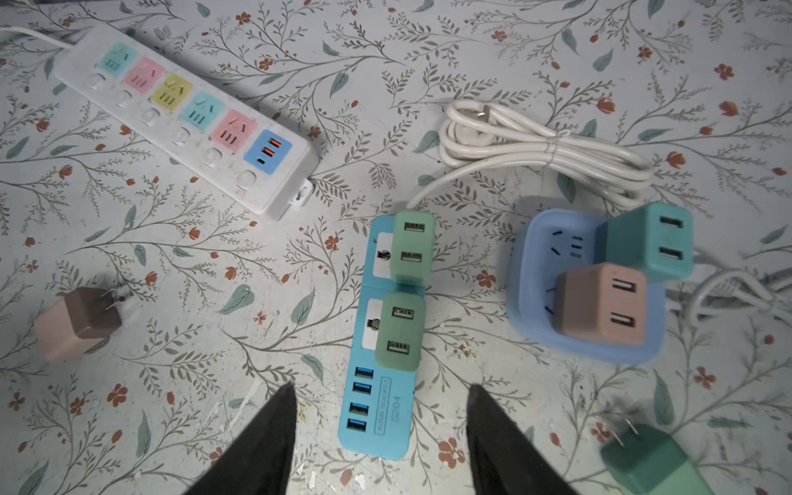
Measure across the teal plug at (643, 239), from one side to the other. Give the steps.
True size ≈ 3.9 cm
Edges: (643, 205), (644, 273)
Apparent size = √((644 - 643)² + (273 - 205)²) = 68 px
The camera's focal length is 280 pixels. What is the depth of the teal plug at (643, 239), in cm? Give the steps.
Depth = focal length × true size / apparent size = 280 × 3.9 / 68 = 16.1 cm
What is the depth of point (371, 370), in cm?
19.8
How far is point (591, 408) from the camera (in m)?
0.21
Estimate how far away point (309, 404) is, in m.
0.22
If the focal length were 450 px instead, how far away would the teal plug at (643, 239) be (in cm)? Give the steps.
Depth = focal length × true size / apparent size = 450 × 3.9 / 68 = 25.8 cm
